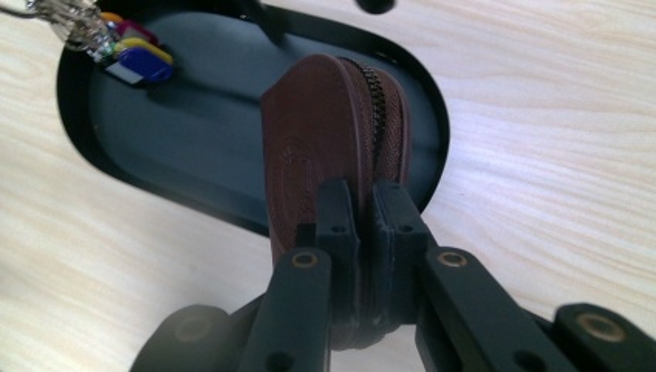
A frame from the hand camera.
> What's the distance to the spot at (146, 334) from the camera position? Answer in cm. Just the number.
26.9
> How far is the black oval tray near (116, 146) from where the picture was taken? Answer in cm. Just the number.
27.9
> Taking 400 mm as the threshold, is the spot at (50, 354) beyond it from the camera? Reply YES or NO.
NO
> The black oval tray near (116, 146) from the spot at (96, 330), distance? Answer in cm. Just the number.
15.3
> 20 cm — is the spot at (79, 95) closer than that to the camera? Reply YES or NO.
NO
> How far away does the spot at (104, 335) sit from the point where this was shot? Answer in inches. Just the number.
10.8
